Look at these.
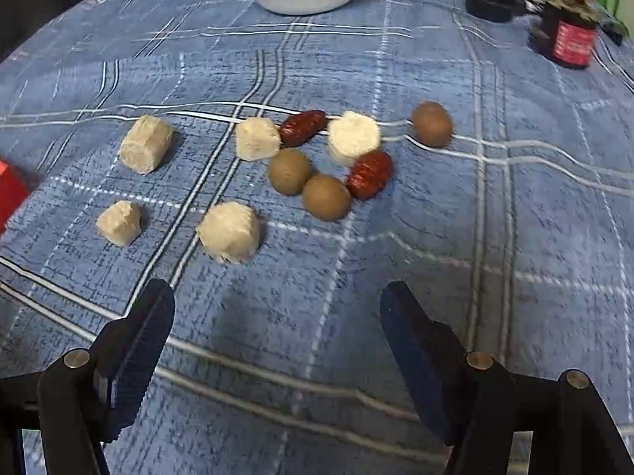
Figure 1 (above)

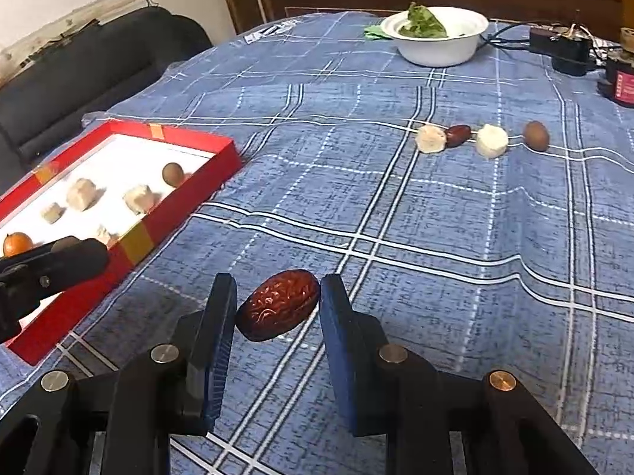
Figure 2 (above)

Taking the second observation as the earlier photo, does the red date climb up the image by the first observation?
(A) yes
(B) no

A

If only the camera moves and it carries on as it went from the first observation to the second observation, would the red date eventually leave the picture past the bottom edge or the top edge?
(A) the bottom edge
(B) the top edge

A

